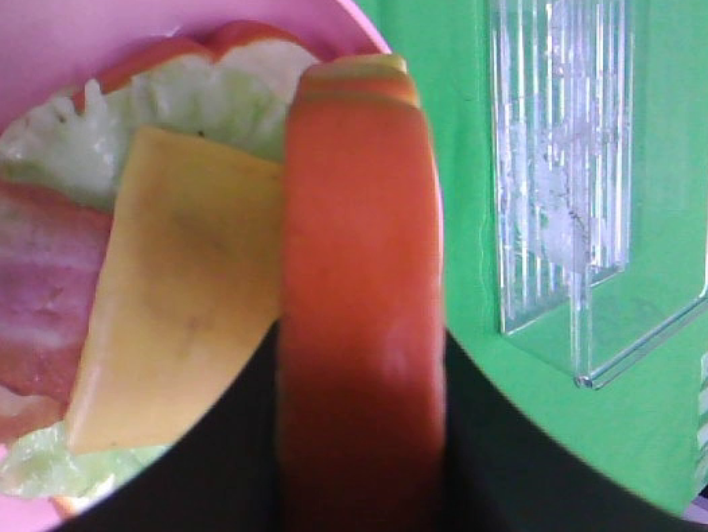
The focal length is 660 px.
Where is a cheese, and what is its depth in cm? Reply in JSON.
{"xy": [186, 306], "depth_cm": 16.7}
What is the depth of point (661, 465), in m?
0.47
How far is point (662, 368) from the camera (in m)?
0.45
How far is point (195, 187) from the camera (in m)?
0.16
